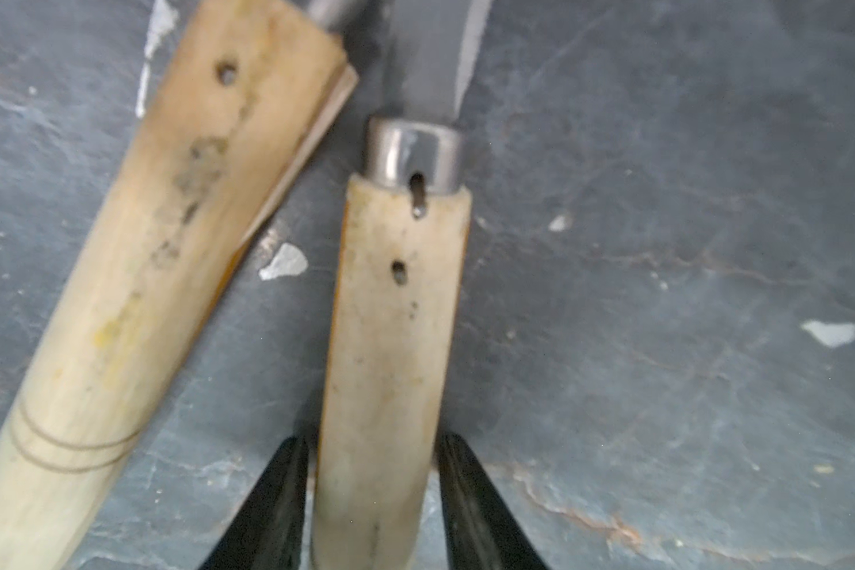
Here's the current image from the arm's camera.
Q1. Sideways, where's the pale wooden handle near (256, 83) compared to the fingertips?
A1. 1.6 centimetres left

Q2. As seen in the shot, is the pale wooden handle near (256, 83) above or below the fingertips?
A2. above

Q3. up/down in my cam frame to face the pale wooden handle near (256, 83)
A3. up

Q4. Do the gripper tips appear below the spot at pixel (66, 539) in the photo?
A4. no

